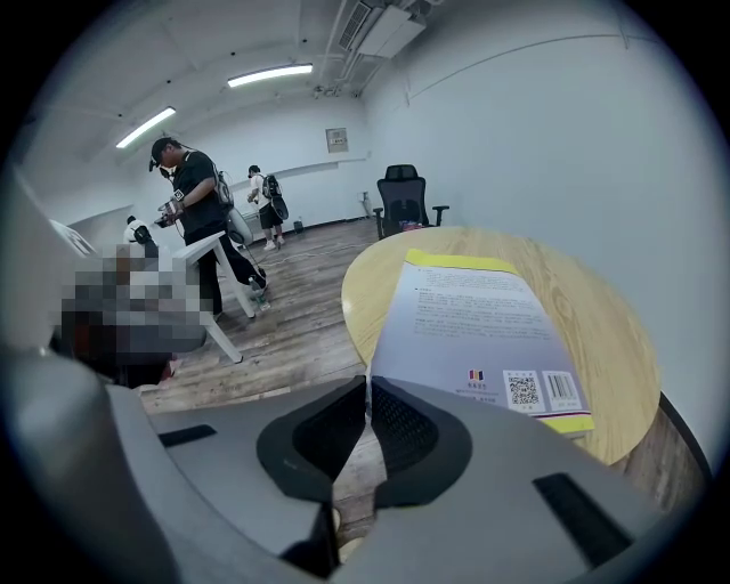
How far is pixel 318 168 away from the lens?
322.2 centimetres

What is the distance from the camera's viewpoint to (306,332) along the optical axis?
1193 millimetres

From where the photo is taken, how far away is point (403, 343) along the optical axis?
14.7 cm

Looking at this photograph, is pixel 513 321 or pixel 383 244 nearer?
pixel 513 321

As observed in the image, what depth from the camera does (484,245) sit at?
341 millimetres

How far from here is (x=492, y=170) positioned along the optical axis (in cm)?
119.5

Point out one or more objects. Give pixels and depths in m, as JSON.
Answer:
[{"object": "book", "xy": [486, 321], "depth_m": 0.151}]

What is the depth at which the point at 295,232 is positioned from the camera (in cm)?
374.8

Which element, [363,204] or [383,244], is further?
[363,204]

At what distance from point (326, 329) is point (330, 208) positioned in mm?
3516

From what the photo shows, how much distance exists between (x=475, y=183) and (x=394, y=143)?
1.849 meters

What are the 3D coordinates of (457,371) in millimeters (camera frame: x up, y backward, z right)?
(-59, -117, 69)

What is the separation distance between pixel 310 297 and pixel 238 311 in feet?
2.548

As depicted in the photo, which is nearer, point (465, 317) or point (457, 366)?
point (457, 366)

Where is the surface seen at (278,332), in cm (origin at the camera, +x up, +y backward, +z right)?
(-29.0, -121.8, -68.8)

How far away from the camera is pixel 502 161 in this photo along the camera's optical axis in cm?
106.1

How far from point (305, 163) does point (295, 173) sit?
0.298 m

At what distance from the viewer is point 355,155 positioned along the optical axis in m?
3.265
